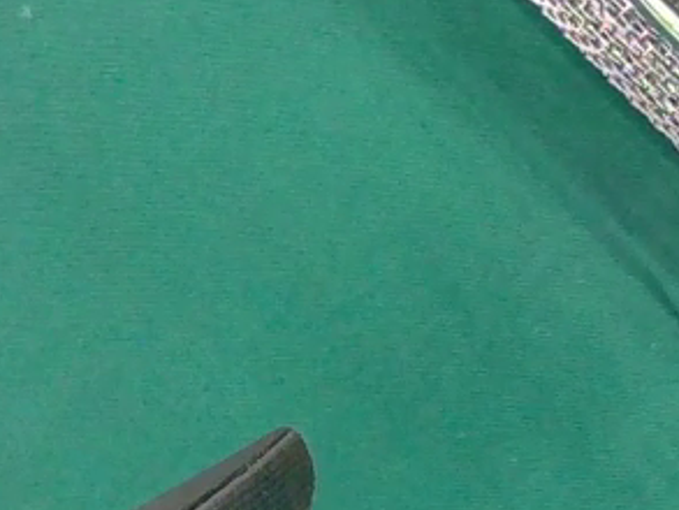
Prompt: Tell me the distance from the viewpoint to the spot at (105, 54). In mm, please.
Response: 330 mm

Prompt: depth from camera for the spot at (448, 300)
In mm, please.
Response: 294 mm

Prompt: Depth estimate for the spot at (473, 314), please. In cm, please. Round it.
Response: 29 cm

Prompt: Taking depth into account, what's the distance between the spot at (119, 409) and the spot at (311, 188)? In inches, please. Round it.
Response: 3 in

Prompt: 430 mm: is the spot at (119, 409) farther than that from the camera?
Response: Nope

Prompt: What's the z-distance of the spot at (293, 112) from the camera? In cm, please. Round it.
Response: 32 cm

